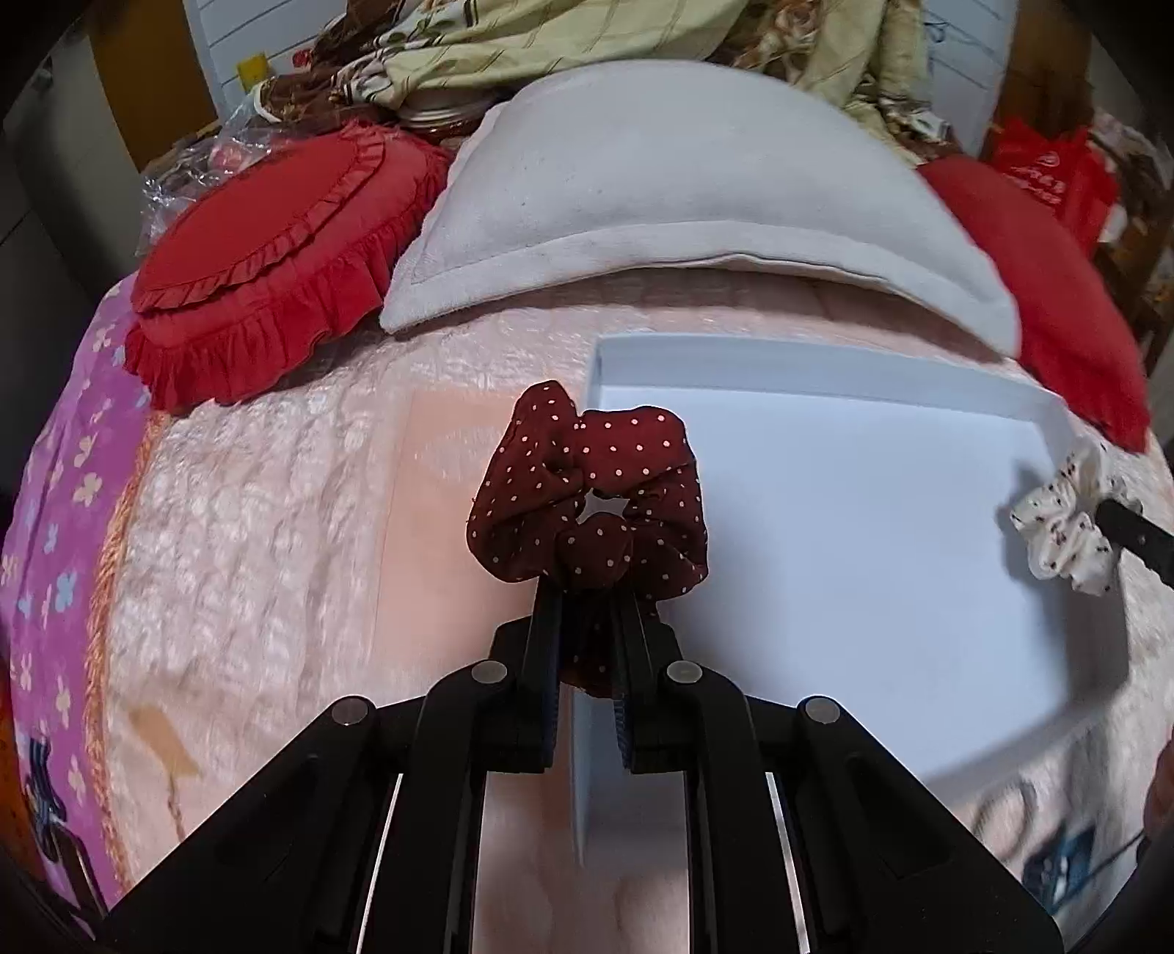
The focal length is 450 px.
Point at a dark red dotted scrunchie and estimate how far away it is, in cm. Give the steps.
Location: (556, 455)
Edges: (486, 475), (700, 504)
Apparent size = sqrt((700 - 486)^2 + (504 - 475)^2) = 216 px
Real size: about 5.8 cm
Depth = focal length * real size / apparent size = 450 * 5.8 / 216 = 12.1 cm
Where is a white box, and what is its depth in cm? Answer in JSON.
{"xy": [862, 481], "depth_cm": 19.0}
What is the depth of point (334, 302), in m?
0.216
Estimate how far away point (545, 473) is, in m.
0.109
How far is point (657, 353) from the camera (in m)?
0.201
